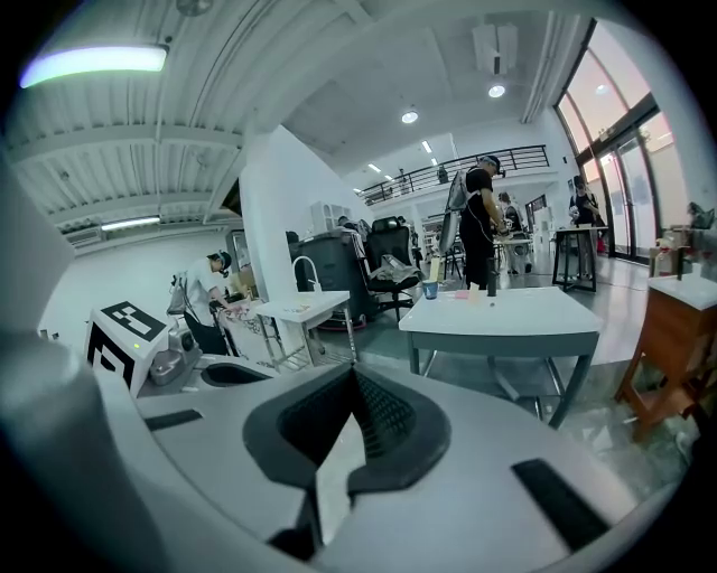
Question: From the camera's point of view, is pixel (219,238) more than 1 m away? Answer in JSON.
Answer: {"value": true}

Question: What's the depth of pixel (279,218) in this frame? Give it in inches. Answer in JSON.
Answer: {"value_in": 62.1}

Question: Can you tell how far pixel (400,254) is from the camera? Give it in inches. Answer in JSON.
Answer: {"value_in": 75.1}

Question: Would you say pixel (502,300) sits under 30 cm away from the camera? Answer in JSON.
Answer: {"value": false}

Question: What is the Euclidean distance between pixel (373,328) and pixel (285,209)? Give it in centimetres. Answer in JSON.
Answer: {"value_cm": 234.1}

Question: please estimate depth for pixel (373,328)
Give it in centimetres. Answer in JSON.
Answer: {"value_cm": 169.9}

